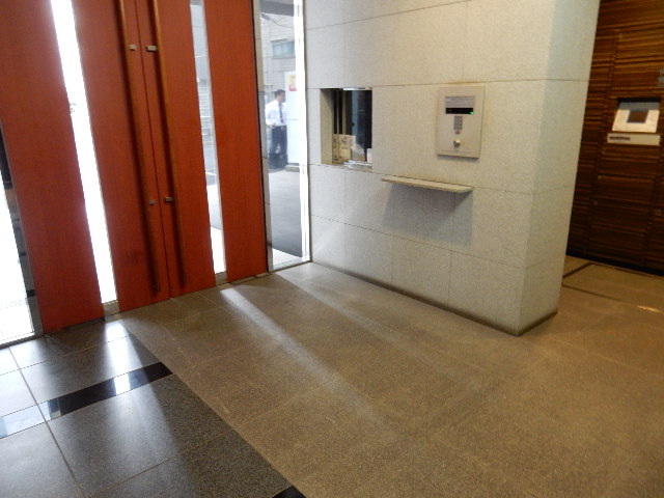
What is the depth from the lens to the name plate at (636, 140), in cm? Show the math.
Edges: (606, 138), (660, 140)
Actual size across the view ≈ 41.7 cm
Size in pixels = √((660 − 606)² + (140 − 138)²) = 54 px
Focal length ≈ 480 px
Depth = focal length × actual size ÷ size in pixels = 480 × 41.7 ÷ 54 = 370.7 cm
